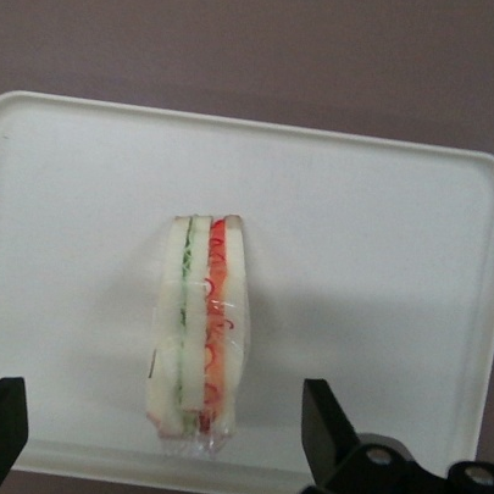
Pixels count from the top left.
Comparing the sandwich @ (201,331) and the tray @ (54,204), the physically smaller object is the sandwich.
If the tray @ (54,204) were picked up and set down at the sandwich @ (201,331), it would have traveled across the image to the right.
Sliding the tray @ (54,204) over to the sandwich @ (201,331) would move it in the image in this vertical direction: down.
